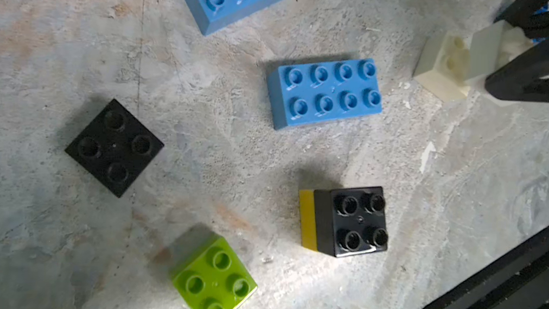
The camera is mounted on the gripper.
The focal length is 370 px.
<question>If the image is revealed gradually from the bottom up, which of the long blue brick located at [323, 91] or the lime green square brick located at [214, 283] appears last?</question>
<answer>the long blue brick</answer>
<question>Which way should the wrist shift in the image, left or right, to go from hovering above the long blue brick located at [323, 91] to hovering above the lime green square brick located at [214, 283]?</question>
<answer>left</answer>
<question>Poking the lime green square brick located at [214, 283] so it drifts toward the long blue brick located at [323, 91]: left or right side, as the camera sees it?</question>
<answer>left</answer>
